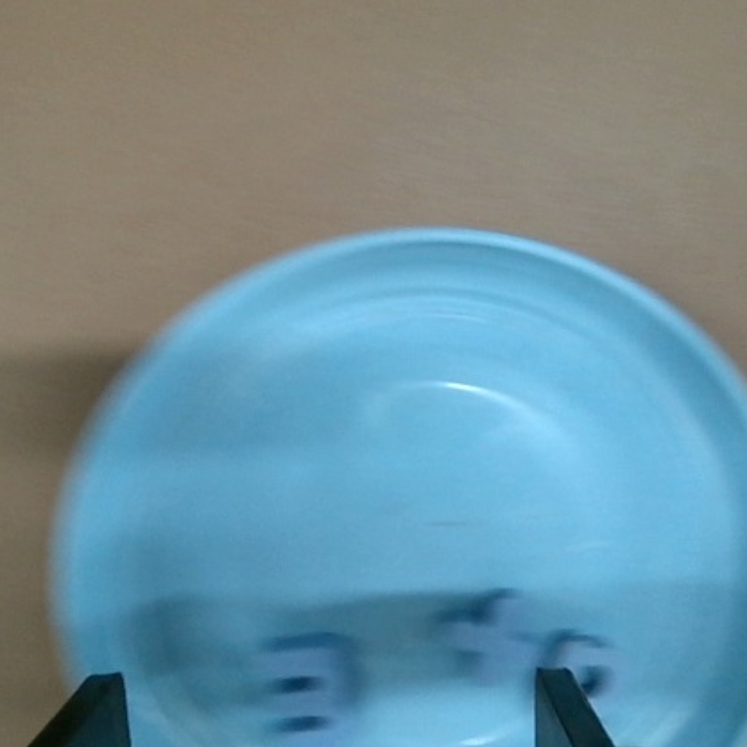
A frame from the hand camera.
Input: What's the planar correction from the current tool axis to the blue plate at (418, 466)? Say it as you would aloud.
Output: right twenty-three millimetres, up forty-six millimetres
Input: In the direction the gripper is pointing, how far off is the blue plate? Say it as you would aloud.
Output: forty millimetres
